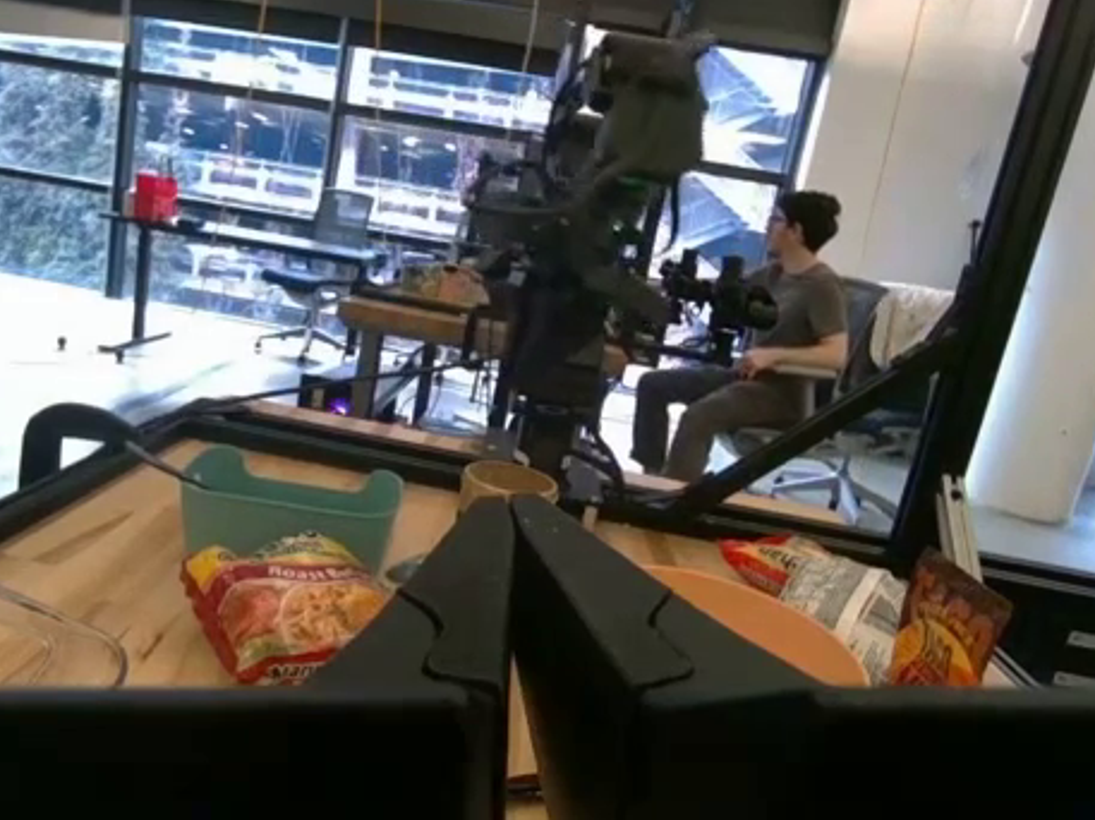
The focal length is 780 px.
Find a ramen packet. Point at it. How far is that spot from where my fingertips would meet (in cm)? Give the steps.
Where the fingertips would meet: pixel (517, 533), depth ~ 11.0 cm
Ramen packet: pixel (288, 600), depth ~ 42.2 cm
Ahead = object depth - fingertip depth = 42.2 - 11.0 = 31.2 cm
Right of the fingertips ~ -9.5 cm
Down from the fingertips ~ 9.1 cm
Total distance = sqrt(ahead**2 + right**2 + down**2) = sqrt(31.2**2 + (-9.5)**2 + 9.1**2) = 33.9 cm
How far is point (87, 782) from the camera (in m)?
0.036
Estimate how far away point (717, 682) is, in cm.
5.8
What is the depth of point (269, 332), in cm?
456.1
